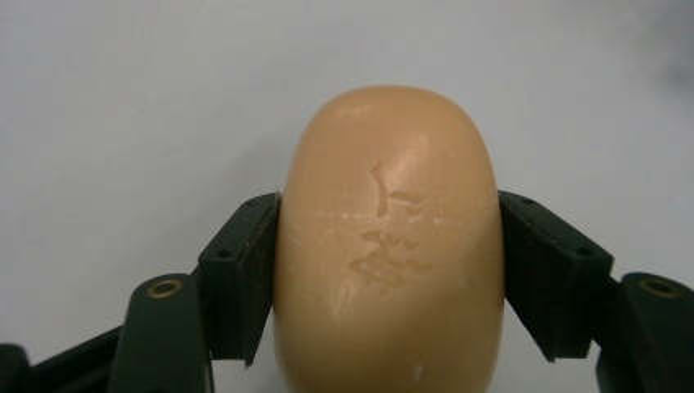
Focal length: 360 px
measured depth of the spot at pixel (213, 213) ... 15.4cm
farther target (the spot at pixel (352, 248), the spot at pixel (20, 38)) ... the spot at pixel (20, 38)
viewer distance to the spot at pixel (624, 43) ... 19.8cm
